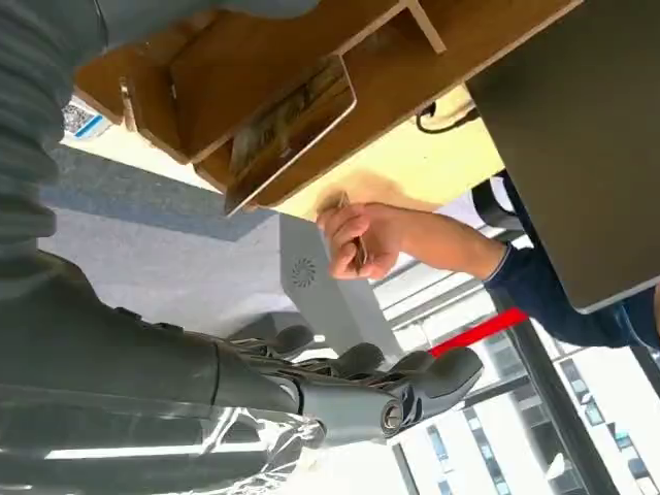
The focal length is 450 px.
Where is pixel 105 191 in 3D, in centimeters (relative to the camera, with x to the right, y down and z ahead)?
(-73.8, -18.6, 151.9)

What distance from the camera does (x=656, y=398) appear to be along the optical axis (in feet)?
9.00

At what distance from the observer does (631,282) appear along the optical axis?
0.615ft

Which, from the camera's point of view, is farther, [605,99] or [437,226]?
[437,226]

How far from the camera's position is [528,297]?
0.67 meters

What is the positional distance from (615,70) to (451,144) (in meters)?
0.24

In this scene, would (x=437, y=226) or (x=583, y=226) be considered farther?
(x=437, y=226)

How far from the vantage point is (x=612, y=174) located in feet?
0.71

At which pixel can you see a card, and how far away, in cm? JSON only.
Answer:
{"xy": [283, 124], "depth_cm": 14.9}

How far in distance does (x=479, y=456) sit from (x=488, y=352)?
0.79 m

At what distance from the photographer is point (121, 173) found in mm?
1467

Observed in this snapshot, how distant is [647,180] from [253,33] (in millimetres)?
190

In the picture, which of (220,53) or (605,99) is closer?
(220,53)

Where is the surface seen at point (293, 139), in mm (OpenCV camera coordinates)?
(-11, -33, 137)

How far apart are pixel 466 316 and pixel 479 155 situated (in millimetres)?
3261

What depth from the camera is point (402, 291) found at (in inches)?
142.79

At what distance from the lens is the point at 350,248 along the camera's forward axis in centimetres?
50.7

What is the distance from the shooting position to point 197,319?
119.17 inches
